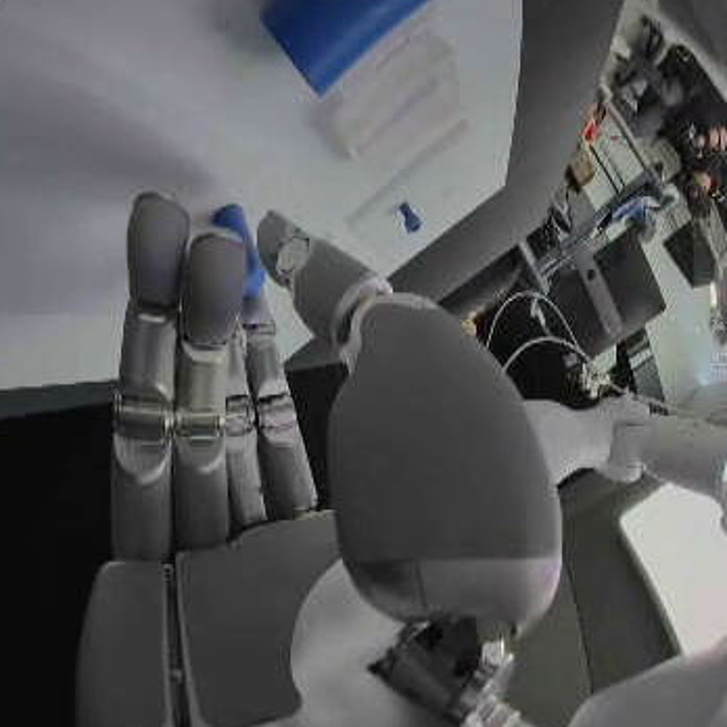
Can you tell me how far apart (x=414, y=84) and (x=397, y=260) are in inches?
8.09

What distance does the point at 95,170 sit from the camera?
0.066 m

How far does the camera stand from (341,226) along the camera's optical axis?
212 mm

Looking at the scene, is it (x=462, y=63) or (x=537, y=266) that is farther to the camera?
(x=537, y=266)

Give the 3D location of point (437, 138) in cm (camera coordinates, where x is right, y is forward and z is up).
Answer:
(5.7, 17.5, 12.7)

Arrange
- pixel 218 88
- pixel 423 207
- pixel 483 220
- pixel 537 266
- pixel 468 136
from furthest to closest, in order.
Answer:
pixel 537 266 → pixel 483 220 → pixel 423 207 → pixel 468 136 → pixel 218 88

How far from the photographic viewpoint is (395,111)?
0.138m

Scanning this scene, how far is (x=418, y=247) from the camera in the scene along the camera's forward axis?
332mm

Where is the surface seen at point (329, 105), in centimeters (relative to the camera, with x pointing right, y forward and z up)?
(-1.4, 11.5, 10.1)

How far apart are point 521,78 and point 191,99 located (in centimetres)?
22.8

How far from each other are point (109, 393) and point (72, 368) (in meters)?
0.075

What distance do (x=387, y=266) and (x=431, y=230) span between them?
61mm

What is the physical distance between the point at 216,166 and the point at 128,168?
1.62 inches

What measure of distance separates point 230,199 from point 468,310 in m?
1.430

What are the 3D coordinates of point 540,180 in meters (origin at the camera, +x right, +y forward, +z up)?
(0.274, 0.352, 0.214)

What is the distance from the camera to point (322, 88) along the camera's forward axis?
7.8 centimetres

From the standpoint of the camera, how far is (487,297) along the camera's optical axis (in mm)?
1394

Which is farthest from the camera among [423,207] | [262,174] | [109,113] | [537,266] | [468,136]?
[537,266]

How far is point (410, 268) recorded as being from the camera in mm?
399

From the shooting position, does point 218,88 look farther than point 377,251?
No

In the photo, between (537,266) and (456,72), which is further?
(537,266)

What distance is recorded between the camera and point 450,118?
0.528 feet

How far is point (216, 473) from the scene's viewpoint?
76 millimetres
